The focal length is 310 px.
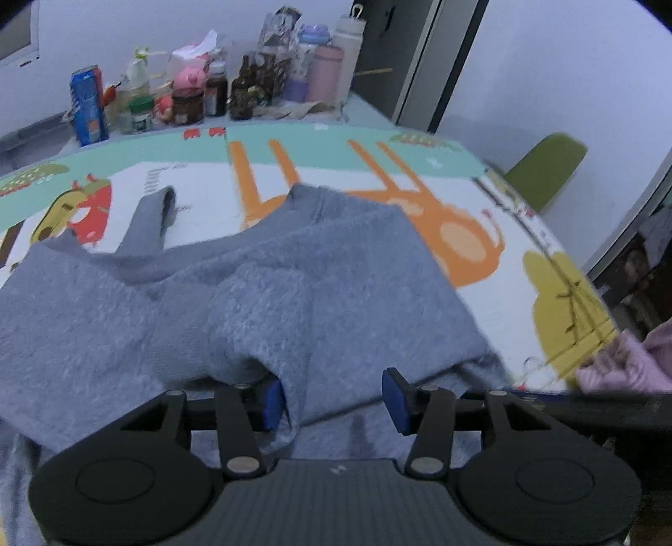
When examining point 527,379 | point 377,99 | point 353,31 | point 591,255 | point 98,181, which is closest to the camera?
point 527,379

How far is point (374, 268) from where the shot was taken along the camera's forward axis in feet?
1.039

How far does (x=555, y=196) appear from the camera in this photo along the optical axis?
1.277 m

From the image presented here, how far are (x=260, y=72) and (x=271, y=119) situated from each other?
12.0 cm

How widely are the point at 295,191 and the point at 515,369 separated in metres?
0.324

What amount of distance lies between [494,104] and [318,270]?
1.732m

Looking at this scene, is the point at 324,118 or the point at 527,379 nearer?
the point at 527,379

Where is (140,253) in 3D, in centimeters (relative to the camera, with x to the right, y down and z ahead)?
(-18.8, -3.7, 25.4)

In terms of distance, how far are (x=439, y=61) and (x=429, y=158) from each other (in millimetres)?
1417

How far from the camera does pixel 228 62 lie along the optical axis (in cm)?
49.6

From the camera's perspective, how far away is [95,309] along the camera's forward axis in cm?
21.3

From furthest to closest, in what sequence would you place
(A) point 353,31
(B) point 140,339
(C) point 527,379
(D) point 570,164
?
(D) point 570,164 > (A) point 353,31 > (C) point 527,379 > (B) point 140,339

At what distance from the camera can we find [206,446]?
0.178m

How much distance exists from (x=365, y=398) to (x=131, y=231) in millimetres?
285

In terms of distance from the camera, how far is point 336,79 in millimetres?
596

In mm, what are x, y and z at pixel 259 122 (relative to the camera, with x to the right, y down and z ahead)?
(-153, -330, 530)

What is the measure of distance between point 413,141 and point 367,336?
0.541 m

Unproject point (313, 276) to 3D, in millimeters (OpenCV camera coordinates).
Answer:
(-23, -14, 288)

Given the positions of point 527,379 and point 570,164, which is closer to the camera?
point 527,379

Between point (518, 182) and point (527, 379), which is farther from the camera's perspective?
point (518, 182)

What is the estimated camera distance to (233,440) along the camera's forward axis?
67 mm

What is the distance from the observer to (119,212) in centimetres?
32.8

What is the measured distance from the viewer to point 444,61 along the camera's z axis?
1374 mm
